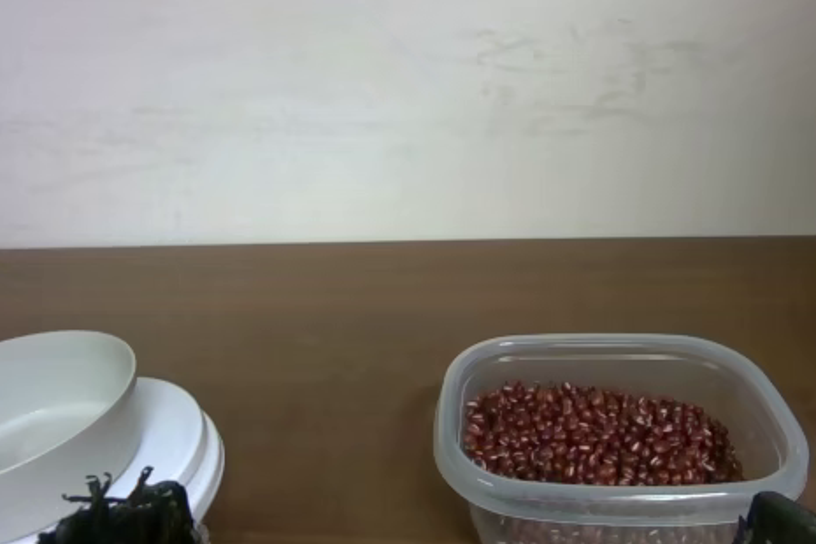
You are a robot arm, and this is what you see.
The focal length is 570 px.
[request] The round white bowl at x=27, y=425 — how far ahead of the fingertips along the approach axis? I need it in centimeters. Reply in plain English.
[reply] The forward offset of the round white bowl at x=27, y=425 from the gripper's fingertips along the gripper's pointing direction is 18.1 centimeters.
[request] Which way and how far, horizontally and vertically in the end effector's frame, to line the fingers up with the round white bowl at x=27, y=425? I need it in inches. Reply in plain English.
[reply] To line the gripper up with the round white bowl at x=27, y=425 in its own frame, it should move 9.7 inches to the left and 4.6 inches down.
